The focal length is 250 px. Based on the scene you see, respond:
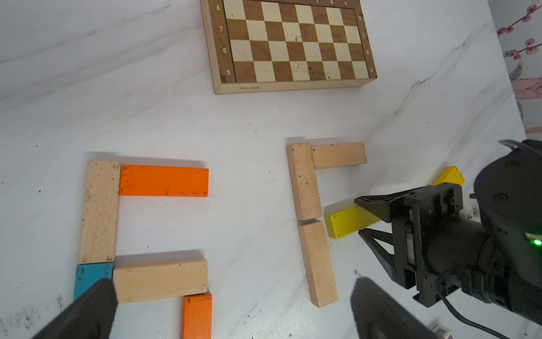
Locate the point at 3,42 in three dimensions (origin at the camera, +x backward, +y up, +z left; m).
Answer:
(-0.201, 0.117, 0.263)

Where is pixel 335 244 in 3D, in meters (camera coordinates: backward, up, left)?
(-0.350, -0.091, -0.081)

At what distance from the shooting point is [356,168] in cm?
38.2

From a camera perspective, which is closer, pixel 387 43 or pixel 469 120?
pixel 387 43

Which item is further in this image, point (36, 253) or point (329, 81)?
point (329, 81)

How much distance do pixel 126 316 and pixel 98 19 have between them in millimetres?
294

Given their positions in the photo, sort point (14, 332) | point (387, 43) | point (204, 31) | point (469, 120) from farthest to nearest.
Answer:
1. point (469, 120)
2. point (387, 43)
3. point (204, 31)
4. point (14, 332)

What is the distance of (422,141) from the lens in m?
0.454

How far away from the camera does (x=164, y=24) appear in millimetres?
276

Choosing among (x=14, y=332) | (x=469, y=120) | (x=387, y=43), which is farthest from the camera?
(x=469, y=120)

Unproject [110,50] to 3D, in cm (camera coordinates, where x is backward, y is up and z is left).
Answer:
(-24.6, 12.4, 17.8)

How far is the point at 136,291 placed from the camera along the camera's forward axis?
0.225 m

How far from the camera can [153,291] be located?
9.12 inches

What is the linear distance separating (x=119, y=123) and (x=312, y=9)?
28.9 centimetres

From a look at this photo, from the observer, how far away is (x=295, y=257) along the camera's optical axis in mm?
321

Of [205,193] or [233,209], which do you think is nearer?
[205,193]

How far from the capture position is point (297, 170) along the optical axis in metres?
0.318

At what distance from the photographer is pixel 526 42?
2.055 feet

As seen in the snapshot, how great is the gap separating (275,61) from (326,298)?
27.5cm

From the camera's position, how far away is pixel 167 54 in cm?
27.4

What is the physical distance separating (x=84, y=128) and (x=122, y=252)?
12.4 centimetres

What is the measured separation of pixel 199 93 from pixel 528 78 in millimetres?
749

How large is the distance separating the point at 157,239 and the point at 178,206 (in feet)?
0.122
